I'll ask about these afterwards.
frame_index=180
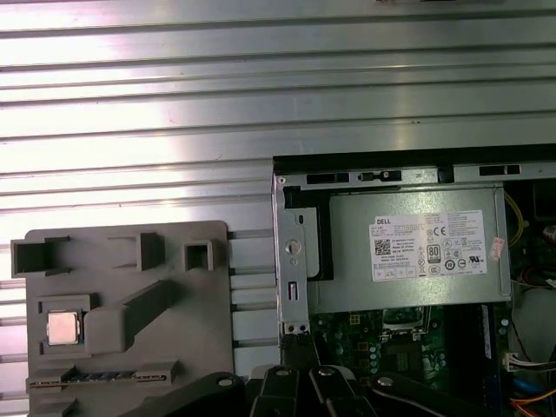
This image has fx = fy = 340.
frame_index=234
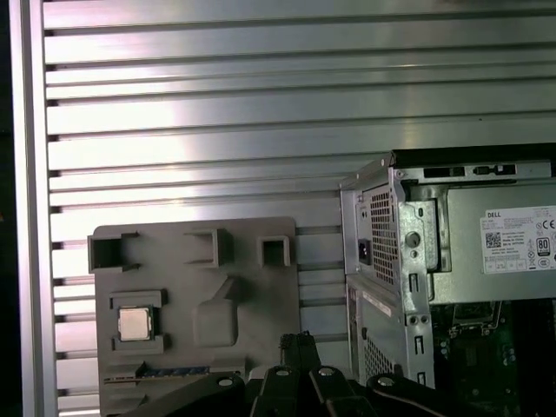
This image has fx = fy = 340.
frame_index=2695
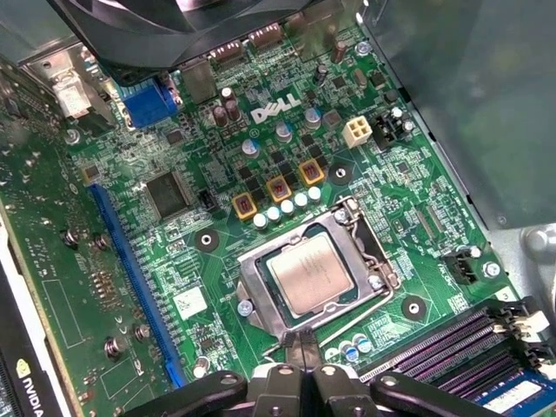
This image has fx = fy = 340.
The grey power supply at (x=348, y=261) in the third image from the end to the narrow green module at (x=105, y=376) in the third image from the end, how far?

Approximately 11.6in.

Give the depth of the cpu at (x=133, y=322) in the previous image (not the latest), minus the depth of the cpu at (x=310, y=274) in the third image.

7.5in.

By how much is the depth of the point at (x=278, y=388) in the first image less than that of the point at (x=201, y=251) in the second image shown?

10.8in.

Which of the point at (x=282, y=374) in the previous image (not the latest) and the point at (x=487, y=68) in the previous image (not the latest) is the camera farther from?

The point at (x=487, y=68) in the previous image (not the latest).

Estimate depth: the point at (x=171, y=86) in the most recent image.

Approximately 7.1in.

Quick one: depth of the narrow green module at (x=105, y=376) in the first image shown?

Approximately 13.9in.

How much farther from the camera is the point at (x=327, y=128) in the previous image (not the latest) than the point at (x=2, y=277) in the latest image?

11.5in.

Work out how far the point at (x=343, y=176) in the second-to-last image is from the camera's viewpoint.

Approximately 15.2in.

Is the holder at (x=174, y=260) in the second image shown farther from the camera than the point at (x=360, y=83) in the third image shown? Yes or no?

Yes.

